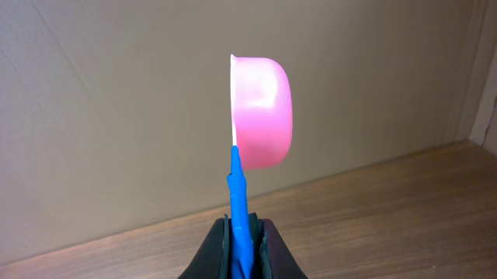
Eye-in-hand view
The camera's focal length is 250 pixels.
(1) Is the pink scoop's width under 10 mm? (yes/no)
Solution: no
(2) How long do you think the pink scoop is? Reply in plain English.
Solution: Somewhere around 60 mm.
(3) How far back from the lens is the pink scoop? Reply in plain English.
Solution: Approximately 128 mm.
